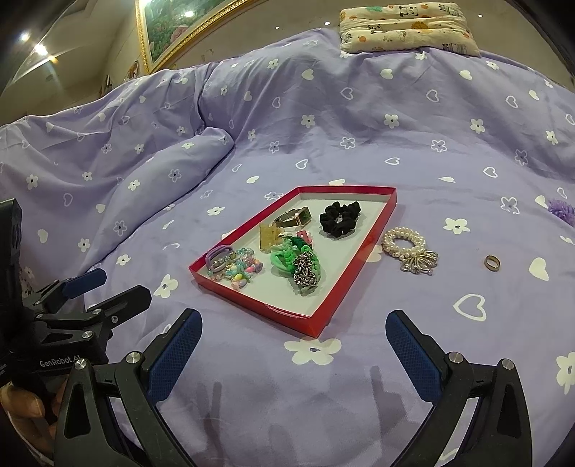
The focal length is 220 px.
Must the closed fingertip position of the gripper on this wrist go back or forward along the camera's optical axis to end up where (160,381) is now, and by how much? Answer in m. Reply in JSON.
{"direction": "back", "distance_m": 0.066}

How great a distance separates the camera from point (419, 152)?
430 millimetres

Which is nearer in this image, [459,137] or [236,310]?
[236,310]

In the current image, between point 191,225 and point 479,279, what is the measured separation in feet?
1.713

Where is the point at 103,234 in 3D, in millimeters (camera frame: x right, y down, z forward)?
(-526, -35, 450)

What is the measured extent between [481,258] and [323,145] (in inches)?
18.98

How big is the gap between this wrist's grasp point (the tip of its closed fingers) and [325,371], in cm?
5.4

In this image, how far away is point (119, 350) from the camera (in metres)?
0.212

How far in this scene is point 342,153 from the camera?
520 mm

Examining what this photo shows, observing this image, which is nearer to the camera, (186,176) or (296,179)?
(296,179)

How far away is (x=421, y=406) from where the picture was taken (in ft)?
0.309

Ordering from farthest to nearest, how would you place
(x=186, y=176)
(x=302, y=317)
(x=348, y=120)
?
(x=186, y=176), (x=348, y=120), (x=302, y=317)

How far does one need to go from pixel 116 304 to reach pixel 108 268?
0.432m

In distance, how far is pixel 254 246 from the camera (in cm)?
34.4

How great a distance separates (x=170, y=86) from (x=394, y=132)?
0.932 m

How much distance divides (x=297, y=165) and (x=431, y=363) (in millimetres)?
568

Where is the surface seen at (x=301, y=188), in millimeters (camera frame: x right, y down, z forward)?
(19, -121, 453)

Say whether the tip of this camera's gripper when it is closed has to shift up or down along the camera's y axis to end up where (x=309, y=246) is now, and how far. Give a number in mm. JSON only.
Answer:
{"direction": "up", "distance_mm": 36}

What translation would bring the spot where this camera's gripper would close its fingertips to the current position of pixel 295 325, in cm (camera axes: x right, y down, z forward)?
(0.2, 2.9, 4.7)

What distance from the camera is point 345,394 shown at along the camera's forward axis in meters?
0.117

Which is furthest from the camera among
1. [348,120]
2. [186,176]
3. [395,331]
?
[186,176]

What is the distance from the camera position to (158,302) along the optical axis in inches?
10.22

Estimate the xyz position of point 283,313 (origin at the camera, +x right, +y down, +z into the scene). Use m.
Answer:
(-0.007, 0.055, 0.177)

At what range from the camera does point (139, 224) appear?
539mm

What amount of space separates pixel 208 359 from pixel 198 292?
0.127 metres

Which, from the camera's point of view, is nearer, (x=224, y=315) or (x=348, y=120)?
(x=224, y=315)

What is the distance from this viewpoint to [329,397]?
11.7cm
